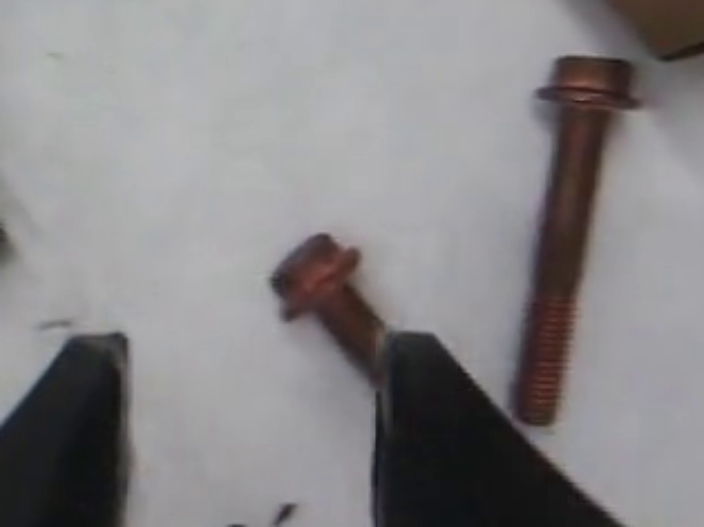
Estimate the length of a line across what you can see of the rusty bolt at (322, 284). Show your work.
True span ≈ 2.5 cm
Edges: (284, 259), (385, 326)
Apparent span = sqrt((385 - 284)^2 + (326 - 259)^2) = 121 px
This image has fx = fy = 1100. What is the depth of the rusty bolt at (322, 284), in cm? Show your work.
Distance from the camera = focal length * true span / apparent span = 1100 * 2.5 / 121 = 22.7 cm
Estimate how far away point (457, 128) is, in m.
0.228
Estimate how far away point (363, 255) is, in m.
0.227
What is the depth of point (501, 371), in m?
0.226
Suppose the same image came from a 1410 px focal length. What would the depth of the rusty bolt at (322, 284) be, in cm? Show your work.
Distance from the camera = focal length * true span / apparent span = 1410 * 2.5 / 121 = 29.1 cm
